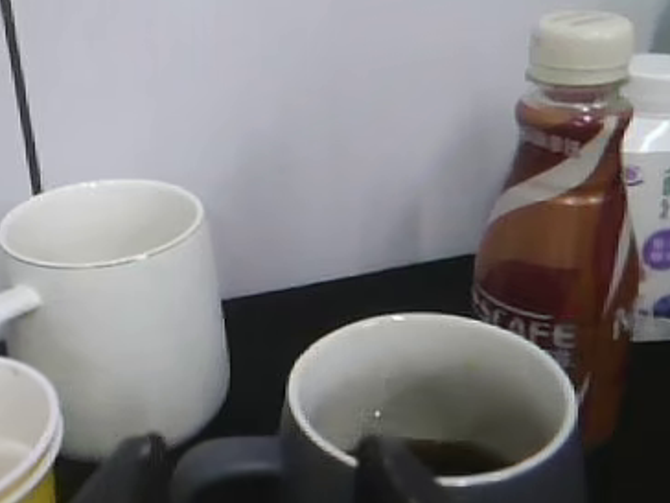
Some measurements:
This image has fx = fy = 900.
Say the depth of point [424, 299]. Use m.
0.461 meters
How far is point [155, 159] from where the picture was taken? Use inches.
16.6 inches
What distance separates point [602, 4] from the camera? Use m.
0.483 meters
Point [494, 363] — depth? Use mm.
278 millimeters
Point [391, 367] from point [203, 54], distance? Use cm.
19.4 centimeters
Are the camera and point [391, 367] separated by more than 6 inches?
yep
